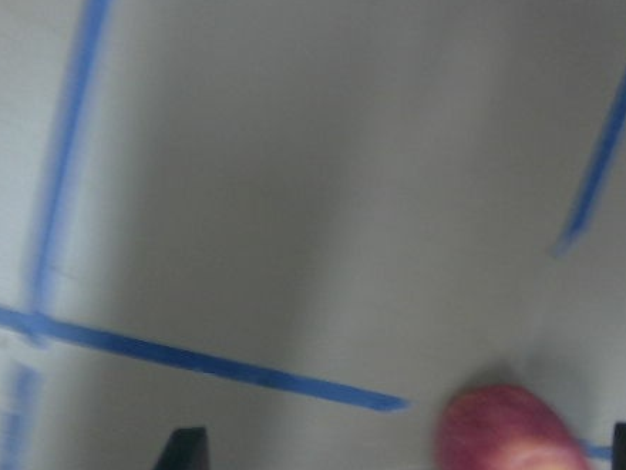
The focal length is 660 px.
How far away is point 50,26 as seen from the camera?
28.5cm

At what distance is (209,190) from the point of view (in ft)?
1.017

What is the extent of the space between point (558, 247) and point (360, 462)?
154 millimetres

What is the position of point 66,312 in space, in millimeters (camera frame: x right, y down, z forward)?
(-115, 36, 319)

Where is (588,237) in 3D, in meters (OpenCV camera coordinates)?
(0.142, 0.001, 0.334)

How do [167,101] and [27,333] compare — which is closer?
[167,101]

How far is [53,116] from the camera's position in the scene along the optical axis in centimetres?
29.5

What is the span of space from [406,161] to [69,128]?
154mm

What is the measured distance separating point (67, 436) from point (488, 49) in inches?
10.89

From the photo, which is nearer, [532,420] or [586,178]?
[532,420]

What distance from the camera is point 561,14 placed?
302 millimetres

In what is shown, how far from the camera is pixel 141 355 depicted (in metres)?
0.328

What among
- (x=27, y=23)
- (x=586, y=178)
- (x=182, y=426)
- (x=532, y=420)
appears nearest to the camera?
(x=27, y=23)

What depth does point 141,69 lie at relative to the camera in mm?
293

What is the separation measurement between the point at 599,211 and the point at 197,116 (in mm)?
206

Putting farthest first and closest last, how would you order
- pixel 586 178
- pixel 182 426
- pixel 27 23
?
pixel 182 426 > pixel 586 178 > pixel 27 23

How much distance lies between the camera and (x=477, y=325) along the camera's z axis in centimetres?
34.1

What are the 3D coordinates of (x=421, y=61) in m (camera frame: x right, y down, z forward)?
(0.051, -0.081, 0.303)

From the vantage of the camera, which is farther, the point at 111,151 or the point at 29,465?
the point at 29,465

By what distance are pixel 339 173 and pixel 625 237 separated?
155 mm

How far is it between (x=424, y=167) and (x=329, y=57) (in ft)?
0.228

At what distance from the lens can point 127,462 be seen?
0.343m

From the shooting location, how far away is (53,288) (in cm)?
31.6
